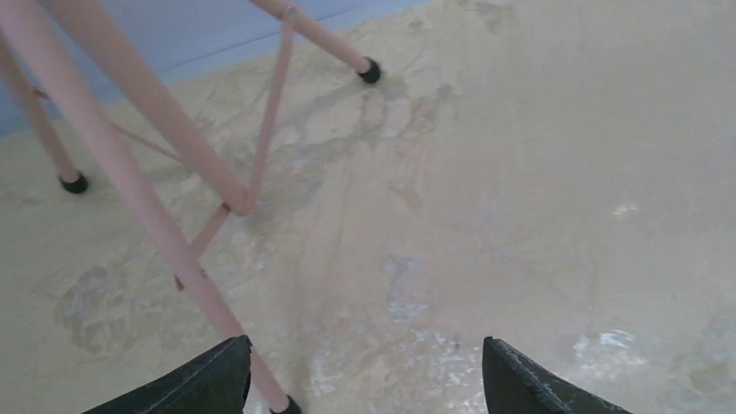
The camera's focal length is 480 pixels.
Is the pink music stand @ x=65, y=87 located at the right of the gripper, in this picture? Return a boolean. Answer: false
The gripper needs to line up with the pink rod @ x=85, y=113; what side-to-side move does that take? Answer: 10.7 centimetres to the left
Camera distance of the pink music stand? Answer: about 17.0 centimetres
